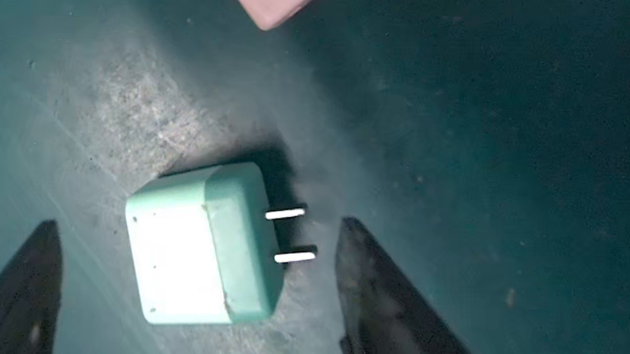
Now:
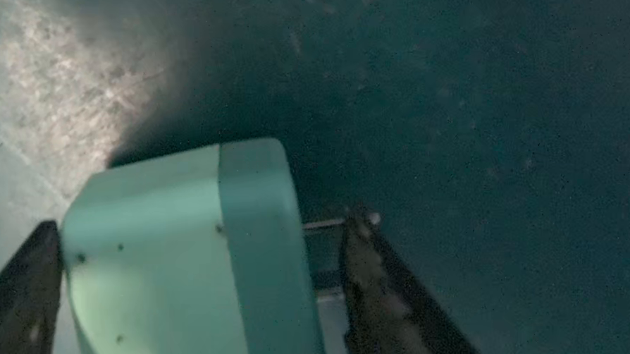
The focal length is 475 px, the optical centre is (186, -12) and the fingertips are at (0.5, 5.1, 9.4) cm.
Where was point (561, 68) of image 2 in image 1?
[434, 114]
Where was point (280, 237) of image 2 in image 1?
[239, 213]
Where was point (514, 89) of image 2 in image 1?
[406, 129]
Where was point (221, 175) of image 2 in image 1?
[210, 177]
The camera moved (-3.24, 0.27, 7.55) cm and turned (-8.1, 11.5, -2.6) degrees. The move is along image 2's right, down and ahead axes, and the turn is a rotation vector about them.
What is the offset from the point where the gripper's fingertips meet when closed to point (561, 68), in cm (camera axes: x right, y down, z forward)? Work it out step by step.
Same point in image 1: (434, 114)
Lens distortion: small
With the camera's turn undone = (434, 114) rotated by (8.1, -11.5, 2.6) degrees = (314, 45)
Parallax in x = 314 - 561 = -247 px
Pixels from centre = 314 - 186 = 128 px
Depth = (focal length × move right - pixels from centre × move ahead) / parallax = (475 × (-3.24) - 128 × 7.55) / (-247) = (-1539 - 966.4) / (-247) = -2505.4 / (-247) = 10.1 cm
Right of the camera = (x - centre x) × depth / focal length = (561 - 186) × 10.1 / 475 = 8.0 cm
Down from the camera = (y - centre y) × depth / focal length = (68 - (-12)) × 10.1 / 475 = 1.7 cm
Offset = (right, down, depth) - fingertips = (8.0, 1.7, 10.1) - (0.5, 5.1, 9.4) = (7.5, -3.4, 0.7) cm
Between the fingers? no
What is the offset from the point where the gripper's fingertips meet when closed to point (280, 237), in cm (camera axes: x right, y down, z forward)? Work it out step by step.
Same point in image 1: (239, 213)
Lens distortion: small
With the camera's turn undone = (239, 213) rotated by (8.1, -11.5, 2.6) degrees = (135, 135)
Parallax in x = 135 - 280 = -145 px
Pixels from centre = 135 - 186 = -51 px
Depth = (focal length × move right - pixels from centre × move ahead) / parallax = (475 × (-3.24) - (-51) × 7.55) / (-145) = (-1539 - (-385.05)) / (-145) = -1153.95 / (-145) = 8.0 cm
Right of the camera ≈ 1.6 cm
Down from the camera ≈ 3.9 cm
Offset = (right, down, depth) - fingertips = (1.6, 3.9, 8.0) - (0.5, 5.1, 9.4) = (1.1, -1.2, -1.4) cm
Between the fingers? maybe
